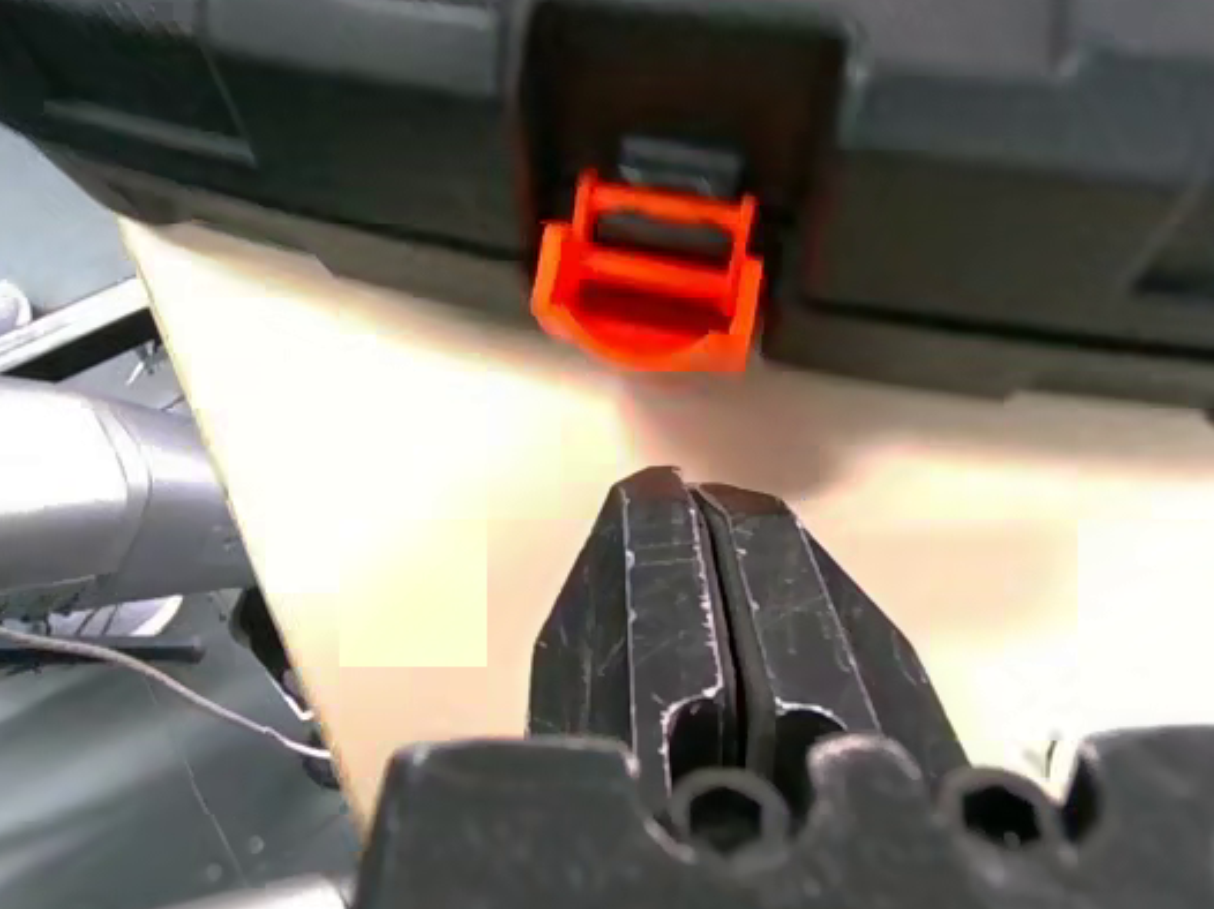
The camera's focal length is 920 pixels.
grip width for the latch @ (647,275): 2.9 centimetres.
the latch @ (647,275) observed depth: 12.0 centimetres.
